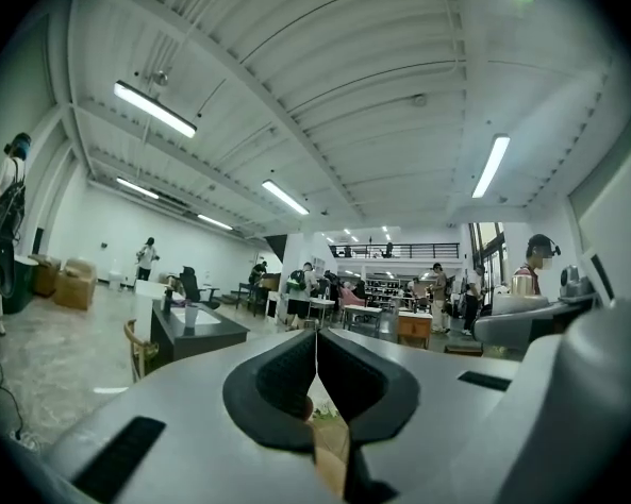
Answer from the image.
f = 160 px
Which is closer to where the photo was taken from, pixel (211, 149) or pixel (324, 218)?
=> Pixel (211, 149).
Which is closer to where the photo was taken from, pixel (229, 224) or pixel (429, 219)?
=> Pixel (429, 219).
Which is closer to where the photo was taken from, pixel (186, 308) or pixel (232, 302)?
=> Pixel (186, 308).
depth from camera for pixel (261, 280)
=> 4.50 meters.
